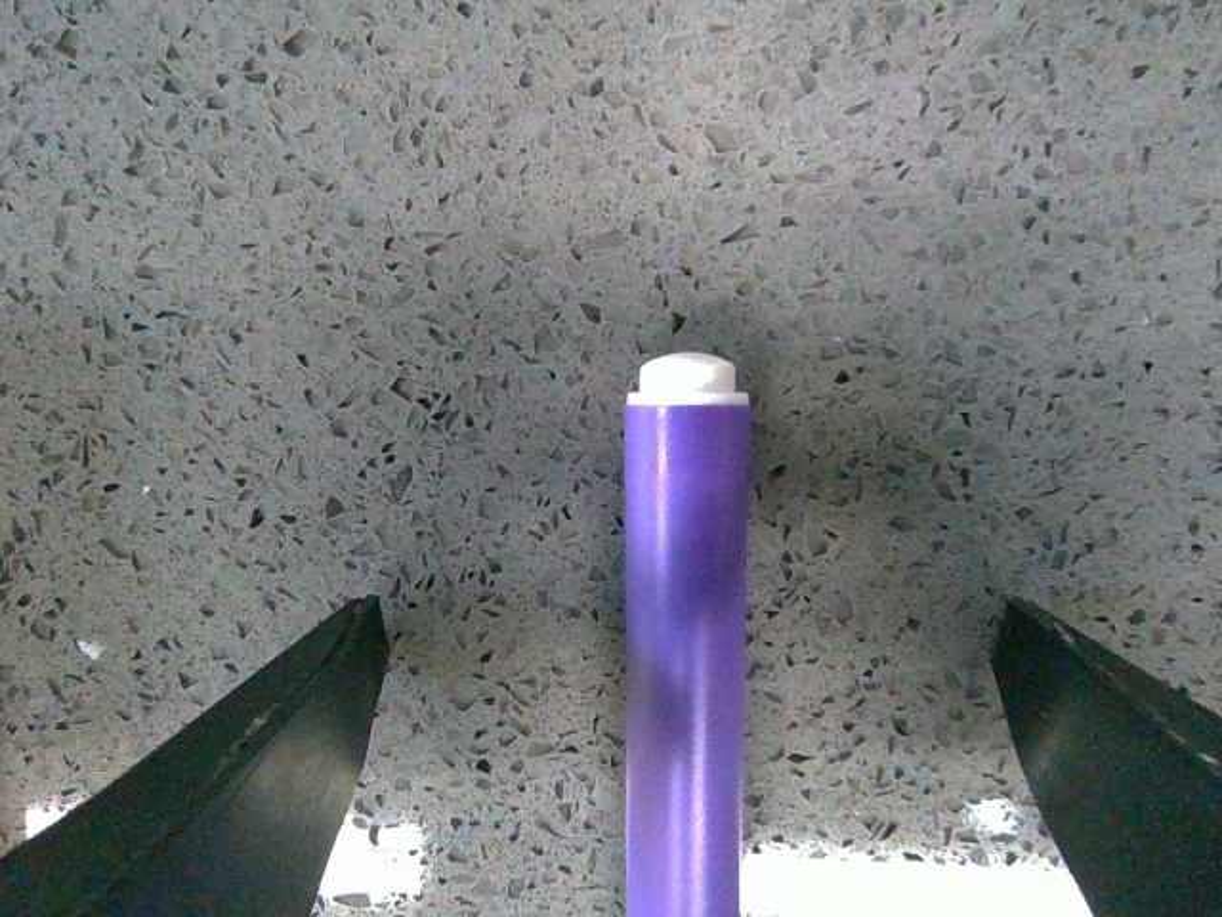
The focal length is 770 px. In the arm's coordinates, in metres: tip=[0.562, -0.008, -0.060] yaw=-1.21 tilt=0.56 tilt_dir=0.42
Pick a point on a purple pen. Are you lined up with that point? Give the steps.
Purple pen: at (684, 421)
Spot straight below the gripper: (677, 629)
Offset right in the picture ≈ -0.001 m
Offset up in the picture ≈ 0.026 m
Picture right, in the arm's axes = (cos(yaw), sin(yaw)) = (cos(-1.21), sin(-1.21)) = (0.353, -0.936)
Picture up, in the arm's axes = (-sin(yaw), cos(yaw)) = (0.936, 0.353)
Move = offset right × picture right + offset up × picture up = -0.001 × (0.353, -0.936) + 0.026 × (0.936, 0.353) = (0.024, 0.010) m
New position = tip + move = (0.562, -0.008) + (0.024, 0.010) = (0.586, 0.002) m
Distance to move = √(0.024² + 0.010²) = 0.026 m
Lined up (within 0.02 m)? 0.026 ≥ 0.02, so no
